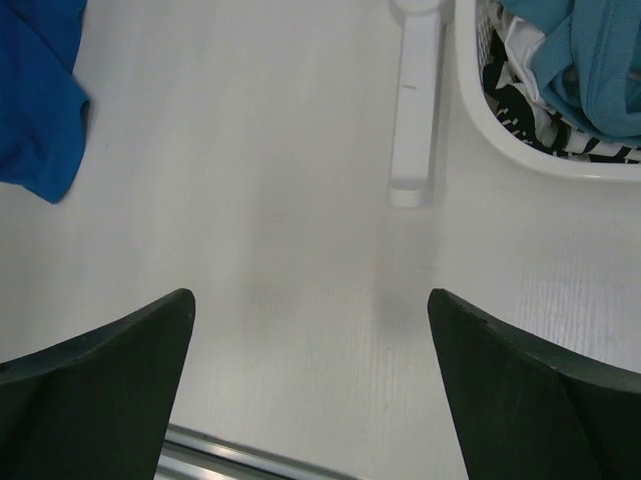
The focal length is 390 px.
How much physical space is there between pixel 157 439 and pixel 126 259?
0.340m

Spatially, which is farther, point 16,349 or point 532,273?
point 16,349

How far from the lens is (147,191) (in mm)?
415

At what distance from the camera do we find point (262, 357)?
1.144 ft

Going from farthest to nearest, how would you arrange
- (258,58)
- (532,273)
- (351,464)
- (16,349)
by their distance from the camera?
(16,349) > (258,58) > (351,464) > (532,273)

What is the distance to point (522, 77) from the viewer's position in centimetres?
24.2

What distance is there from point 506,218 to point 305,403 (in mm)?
220

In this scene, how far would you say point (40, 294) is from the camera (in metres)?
0.450

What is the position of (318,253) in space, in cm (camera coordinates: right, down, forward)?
(-0.1, 0.9, 34.3)

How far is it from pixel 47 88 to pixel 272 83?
296 mm

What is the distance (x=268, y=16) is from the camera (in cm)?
39.2

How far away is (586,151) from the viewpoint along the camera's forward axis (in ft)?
0.857

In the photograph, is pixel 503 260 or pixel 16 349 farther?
pixel 16 349

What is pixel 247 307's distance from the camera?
0.359 m

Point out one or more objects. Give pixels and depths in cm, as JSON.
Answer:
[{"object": "basket", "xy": [483, 120], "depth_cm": 22.9}]

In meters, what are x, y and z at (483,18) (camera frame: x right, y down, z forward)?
(0.107, -0.148, 0.255)

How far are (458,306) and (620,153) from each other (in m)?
0.216

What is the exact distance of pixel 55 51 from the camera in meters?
0.480
